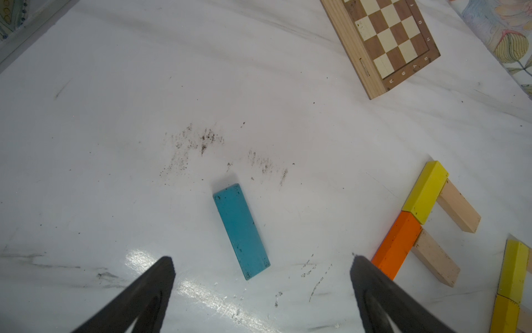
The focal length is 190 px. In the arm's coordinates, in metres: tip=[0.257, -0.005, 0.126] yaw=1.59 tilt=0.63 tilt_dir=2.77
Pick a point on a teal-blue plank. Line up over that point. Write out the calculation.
Teal-blue plank: pixel (230, 200)
Going straight down, the gripper lands at: (237, 225)
Error right in the image ≈ -0.009 m
Error up in the image ≈ 0.024 m
Image right, in the arm's axes = (cos(yaw), sin(yaw)) = (cos(1.59), sin(1.59)) = (-0.019, 1.000)
Image up, in the arm's axes = (-sin(yaw), cos(yaw)) = (-1.000, -0.019)
Move = error right × image right + error up × image up = -0.009 × (-0.019, 1.000) + 0.024 × (-1.000, -0.019) = (-0.024, -0.009) m
Goal = tip + move = (0.257, -0.005) + (-0.024, -0.009) = (0.233, -0.014) m
Length of the move = √((-0.024)² + (-0.009)²) = 0.026 m
Lined up before moving (within 0.02 m)? 0.026 ≥ 0.02, so no
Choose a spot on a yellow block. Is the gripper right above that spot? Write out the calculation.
Yellow block: pixel (424, 194)
Going straight down, the gripper lands at: (237, 225)
Error right in the image ≈ 0.262 m
Error up in the image ≈ 0.024 m
Image right, in the arm's axes = (cos(yaw), sin(yaw)) = (cos(1.59), sin(1.59)) = (-0.019, 1.000)
Image up, in the arm's axes = (-sin(yaw), cos(yaw)) = (-1.000, -0.019)
Move = error right × image right + error up × image up = 0.262 × (-0.019, 1.000) + 0.024 × (-1.000, -0.019) = (-0.029, 0.262) m
Goal = tip + move = (0.257, -0.005) + (-0.029, 0.262) = (0.228, 0.257) m
Length of the move = √((-0.029)² + 0.262²) = 0.264 m
Lined up (within 0.02 m)? 0.264 ≥ 0.02, so no
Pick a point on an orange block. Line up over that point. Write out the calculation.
Orange block: pixel (398, 243)
Going straight down, the gripper lands at: (237, 225)
Error right in the image ≈ 0.209 m
Error up in the image ≈ -0.034 m
Image right, in the arm's axes = (cos(yaw), sin(yaw)) = (cos(1.59), sin(1.59)) = (-0.019, 1.000)
Image up, in the arm's axes = (-sin(yaw), cos(yaw)) = (-1.000, -0.019)
Move = error right × image right + error up × image up = 0.209 × (-0.019, 1.000) + (-0.034) × (-1.000, -0.019) = (0.030, 0.210) m
Goal = tip + move = (0.257, -0.005) + (0.030, 0.210) = (0.287, 0.205) m
Length of the move = √(0.030² + 0.210²) = 0.212 m
Lined up before moving (within 0.02 m)? 0.212 ≥ 0.02, so no
